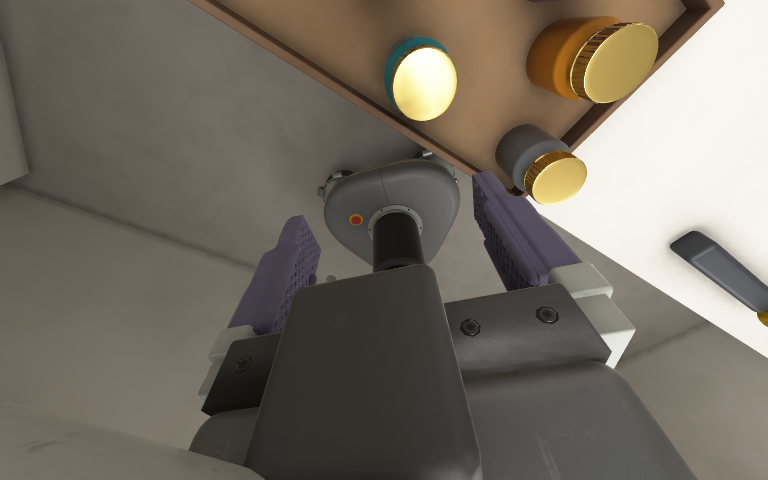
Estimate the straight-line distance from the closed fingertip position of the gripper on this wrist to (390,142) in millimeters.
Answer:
961

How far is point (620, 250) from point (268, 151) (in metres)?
1.096

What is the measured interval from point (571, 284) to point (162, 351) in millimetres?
1319

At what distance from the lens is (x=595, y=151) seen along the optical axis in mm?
325

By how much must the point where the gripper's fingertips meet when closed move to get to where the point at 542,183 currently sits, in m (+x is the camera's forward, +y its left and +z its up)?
(0.087, -0.139, 0.037)

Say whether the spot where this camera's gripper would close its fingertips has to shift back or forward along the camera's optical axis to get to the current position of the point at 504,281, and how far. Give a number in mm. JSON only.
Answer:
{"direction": "back", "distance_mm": 43}

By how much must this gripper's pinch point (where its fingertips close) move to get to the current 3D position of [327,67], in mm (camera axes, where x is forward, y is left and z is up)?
(102, 57, 151)

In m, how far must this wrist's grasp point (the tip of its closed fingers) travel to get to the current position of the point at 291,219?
0.055

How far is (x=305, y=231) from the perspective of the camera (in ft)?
0.504

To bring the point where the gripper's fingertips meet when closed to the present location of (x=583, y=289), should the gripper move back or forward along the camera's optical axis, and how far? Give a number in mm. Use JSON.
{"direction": "back", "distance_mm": 82}

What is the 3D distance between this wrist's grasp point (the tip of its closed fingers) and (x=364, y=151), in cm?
97.2

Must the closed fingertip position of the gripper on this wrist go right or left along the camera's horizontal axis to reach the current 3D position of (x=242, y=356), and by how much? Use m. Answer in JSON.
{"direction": "left", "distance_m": 0.043}

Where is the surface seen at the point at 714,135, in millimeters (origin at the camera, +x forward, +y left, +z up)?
(317, -385, 122)

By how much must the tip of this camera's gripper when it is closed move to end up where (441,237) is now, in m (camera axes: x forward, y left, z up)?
(0.857, -0.212, -0.005)

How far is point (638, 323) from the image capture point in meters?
1.860

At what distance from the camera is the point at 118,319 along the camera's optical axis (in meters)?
0.990

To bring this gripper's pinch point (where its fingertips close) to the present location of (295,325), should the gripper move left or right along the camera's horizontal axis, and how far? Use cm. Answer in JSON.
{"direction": "left", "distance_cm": 2.0}

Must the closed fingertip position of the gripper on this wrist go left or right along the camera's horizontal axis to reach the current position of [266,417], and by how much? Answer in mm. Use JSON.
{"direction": "left", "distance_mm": 20}

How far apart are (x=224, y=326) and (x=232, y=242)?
399 mm

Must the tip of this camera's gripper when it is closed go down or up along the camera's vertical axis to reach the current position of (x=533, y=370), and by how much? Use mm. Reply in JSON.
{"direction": "down", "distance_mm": 41}
